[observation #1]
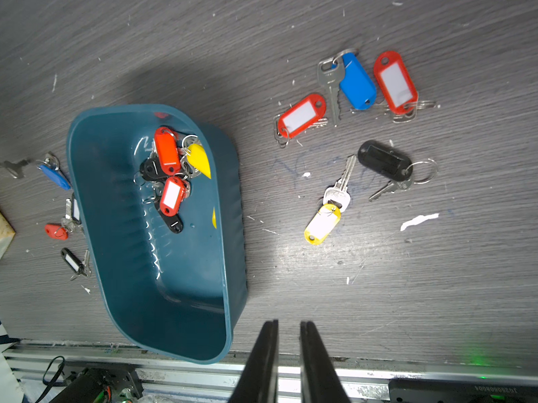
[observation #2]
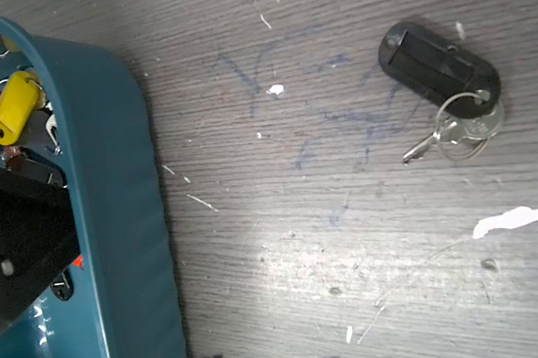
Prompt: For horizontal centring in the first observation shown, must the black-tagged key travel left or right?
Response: left

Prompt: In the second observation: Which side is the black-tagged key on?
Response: right

